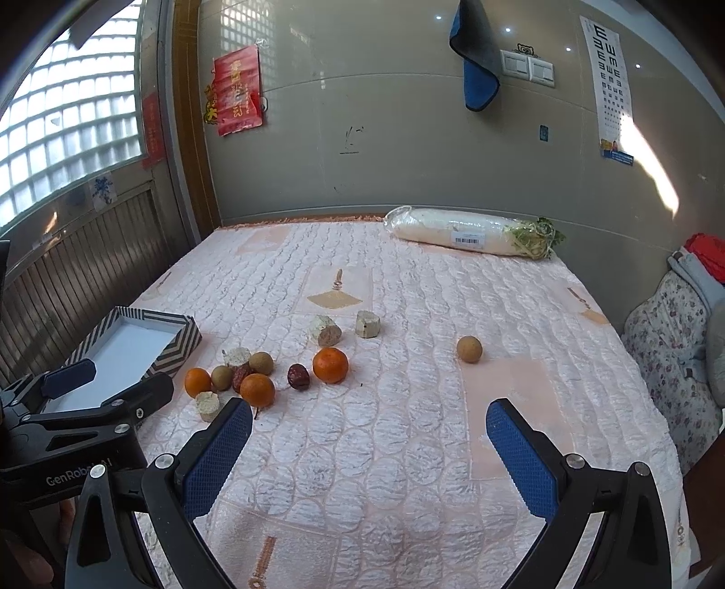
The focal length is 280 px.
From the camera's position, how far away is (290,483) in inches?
7.31

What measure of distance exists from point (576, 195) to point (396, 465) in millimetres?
925

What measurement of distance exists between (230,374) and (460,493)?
24.0 centimetres

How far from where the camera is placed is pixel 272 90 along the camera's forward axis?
0.561 metres

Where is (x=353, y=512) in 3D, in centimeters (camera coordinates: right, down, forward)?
(-0.8, 13.8, 16.7)

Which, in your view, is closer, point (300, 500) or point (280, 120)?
point (300, 500)

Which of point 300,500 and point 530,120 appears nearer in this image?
point 300,500

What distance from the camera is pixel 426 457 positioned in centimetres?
19.9

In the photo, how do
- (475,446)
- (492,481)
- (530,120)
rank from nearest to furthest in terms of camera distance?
(492,481), (475,446), (530,120)

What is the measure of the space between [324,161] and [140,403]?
775 millimetres

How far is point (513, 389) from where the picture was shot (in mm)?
241

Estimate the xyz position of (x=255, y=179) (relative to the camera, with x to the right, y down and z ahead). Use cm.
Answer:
(-33.8, -44.1, 73.9)

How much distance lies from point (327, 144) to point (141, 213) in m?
0.551

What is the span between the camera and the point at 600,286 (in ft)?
2.567

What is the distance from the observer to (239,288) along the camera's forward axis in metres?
0.417

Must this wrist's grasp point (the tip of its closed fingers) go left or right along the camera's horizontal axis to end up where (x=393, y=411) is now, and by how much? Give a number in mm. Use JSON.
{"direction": "right", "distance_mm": 24}

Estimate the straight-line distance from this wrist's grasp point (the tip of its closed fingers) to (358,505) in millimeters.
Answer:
107

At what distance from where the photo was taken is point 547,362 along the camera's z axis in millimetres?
260

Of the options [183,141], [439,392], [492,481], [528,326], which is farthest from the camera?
[183,141]

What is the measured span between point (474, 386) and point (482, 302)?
0.147 meters

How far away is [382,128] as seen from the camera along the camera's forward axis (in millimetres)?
622

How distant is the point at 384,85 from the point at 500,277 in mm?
595

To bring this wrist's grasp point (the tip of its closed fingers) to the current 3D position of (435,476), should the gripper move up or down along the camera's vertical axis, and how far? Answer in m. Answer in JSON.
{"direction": "down", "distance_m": 0.082}

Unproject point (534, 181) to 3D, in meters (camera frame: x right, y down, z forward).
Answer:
(0.503, -0.413, 0.636)

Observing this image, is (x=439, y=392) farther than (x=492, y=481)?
Yes

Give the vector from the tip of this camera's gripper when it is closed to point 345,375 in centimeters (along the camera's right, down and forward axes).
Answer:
(-1.9, 1.5, 13.4)

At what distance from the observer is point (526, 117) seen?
523 mm
